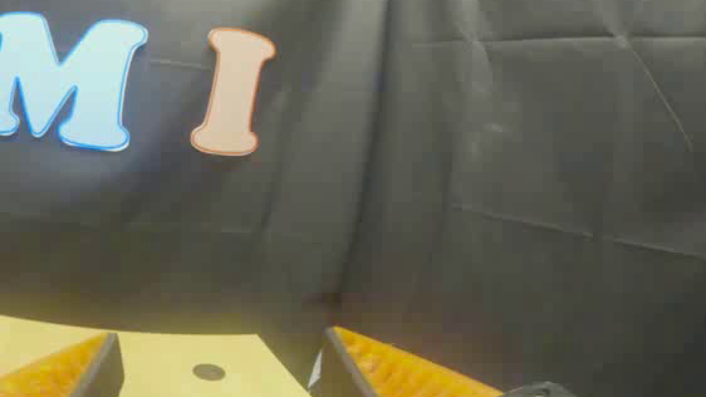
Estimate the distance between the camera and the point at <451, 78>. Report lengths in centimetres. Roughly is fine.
The depth is 69 cm.
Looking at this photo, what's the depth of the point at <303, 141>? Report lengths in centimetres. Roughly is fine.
It's roughly 76 cm from the lens.
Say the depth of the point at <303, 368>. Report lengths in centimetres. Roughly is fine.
It's roughly 93 cm from the lens.
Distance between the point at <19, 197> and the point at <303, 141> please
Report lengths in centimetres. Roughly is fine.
55 cm or so.
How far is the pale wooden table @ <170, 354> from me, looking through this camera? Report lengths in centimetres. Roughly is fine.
62 cm, roughly.
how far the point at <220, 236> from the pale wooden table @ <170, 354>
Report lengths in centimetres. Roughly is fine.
My estimate is 27 cm.
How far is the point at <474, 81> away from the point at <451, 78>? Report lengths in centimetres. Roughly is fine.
I get 5 cm.
